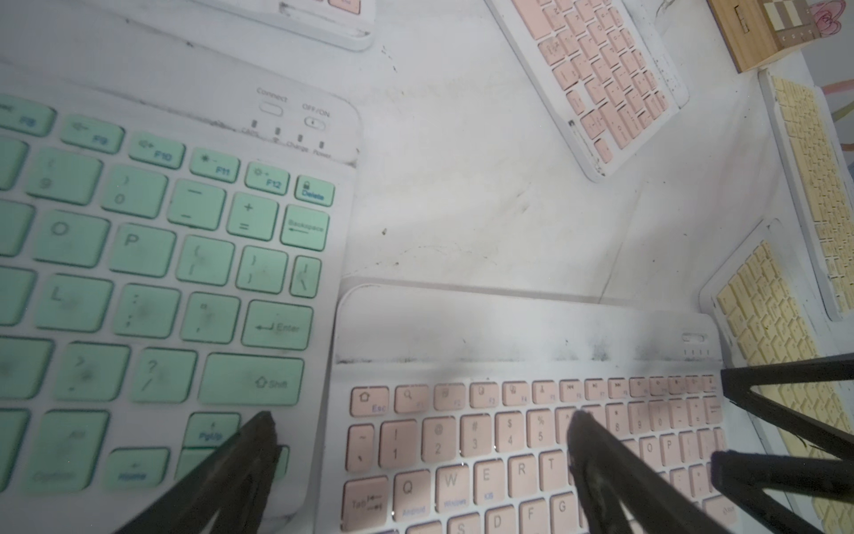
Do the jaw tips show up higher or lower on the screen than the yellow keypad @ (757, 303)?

In the photo, the jaw tips appear lower than the yellow keypad @ (757, 303).

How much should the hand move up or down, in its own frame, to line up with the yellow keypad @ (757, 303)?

It's 4.4 centimetres down.

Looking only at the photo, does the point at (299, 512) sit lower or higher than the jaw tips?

The point at (299, 512) is lower in the photo.

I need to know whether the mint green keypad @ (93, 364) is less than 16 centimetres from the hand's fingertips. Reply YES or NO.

YES

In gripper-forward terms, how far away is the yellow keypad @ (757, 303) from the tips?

Roughly 13.0 centimetres ahead of the tips.

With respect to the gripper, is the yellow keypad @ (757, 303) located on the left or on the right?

Right, as far as I can tell.

